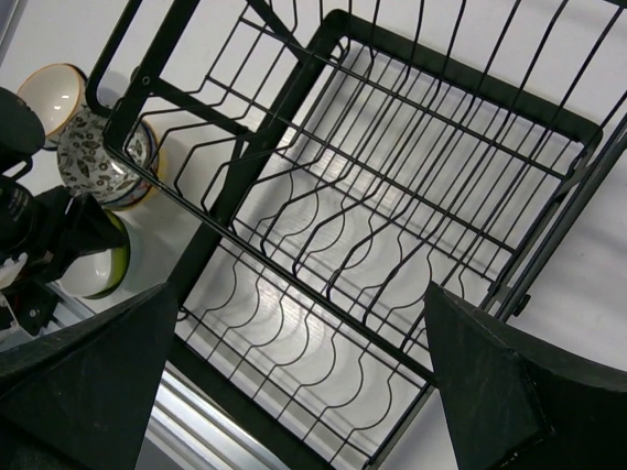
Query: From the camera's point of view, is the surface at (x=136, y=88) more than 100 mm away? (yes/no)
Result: yes
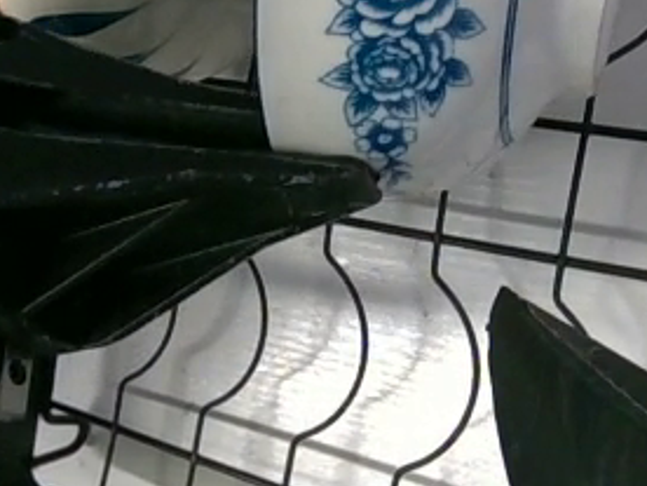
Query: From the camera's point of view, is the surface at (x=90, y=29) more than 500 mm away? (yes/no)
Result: no
